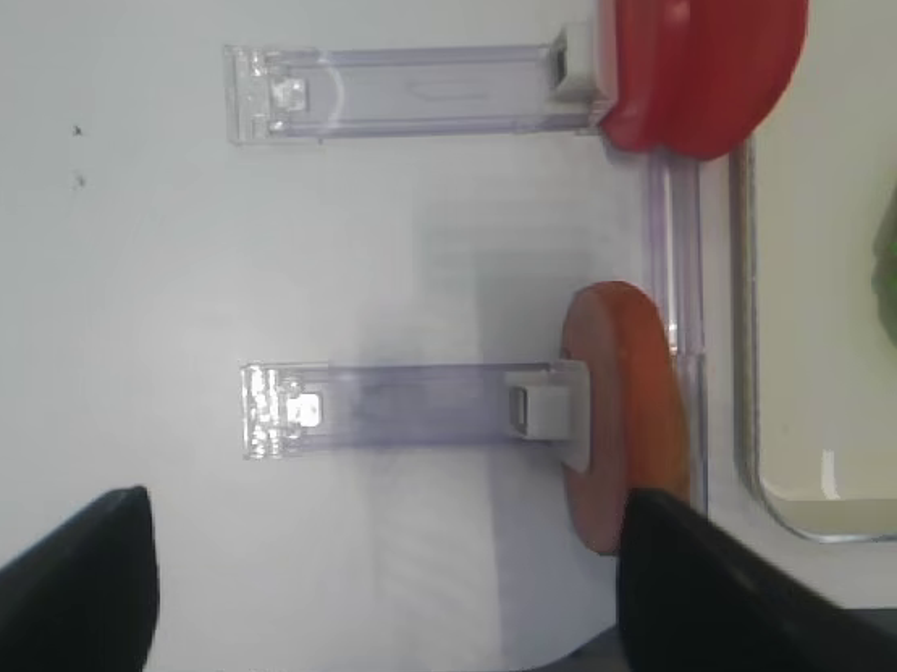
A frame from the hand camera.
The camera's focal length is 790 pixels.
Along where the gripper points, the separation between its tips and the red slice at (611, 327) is 125 mm.
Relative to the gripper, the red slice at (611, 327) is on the right.
